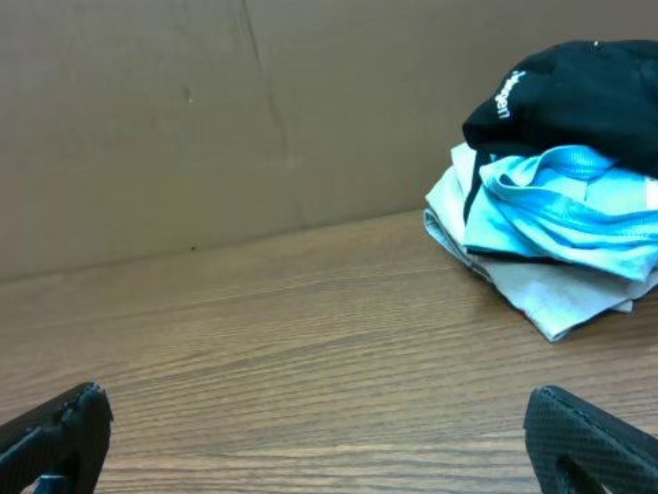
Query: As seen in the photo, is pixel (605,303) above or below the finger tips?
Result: above
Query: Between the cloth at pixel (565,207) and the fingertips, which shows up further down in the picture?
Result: the fingertips
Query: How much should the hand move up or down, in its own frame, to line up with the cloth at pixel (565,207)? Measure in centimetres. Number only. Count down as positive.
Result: +3.8
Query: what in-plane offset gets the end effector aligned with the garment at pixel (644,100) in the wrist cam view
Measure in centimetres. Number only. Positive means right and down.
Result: [+22.4, -3.6]
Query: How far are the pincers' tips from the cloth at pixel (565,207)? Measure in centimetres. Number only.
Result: 29.7
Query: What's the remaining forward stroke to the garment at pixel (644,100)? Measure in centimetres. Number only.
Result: 24.6
